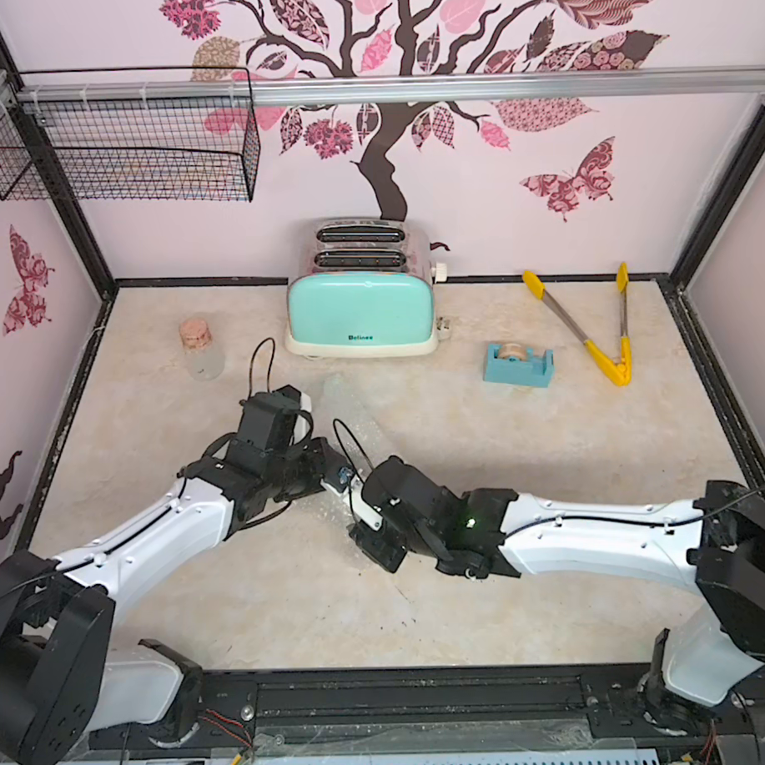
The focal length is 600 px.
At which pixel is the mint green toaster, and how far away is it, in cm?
(368, 289), 99.1 cm
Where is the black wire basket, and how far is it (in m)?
(49, 141), 1.004 m
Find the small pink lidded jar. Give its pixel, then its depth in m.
(204, 361), 1.068 m
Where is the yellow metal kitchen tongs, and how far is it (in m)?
(621, 370), 1.062 m
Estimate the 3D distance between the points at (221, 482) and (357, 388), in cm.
47.0
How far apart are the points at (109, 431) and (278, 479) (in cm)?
44.0
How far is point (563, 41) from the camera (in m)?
0.914
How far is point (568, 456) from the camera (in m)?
0.983
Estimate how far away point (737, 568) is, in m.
0.438
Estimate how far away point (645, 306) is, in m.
1.197
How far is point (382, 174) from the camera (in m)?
1.104
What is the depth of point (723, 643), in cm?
51.8
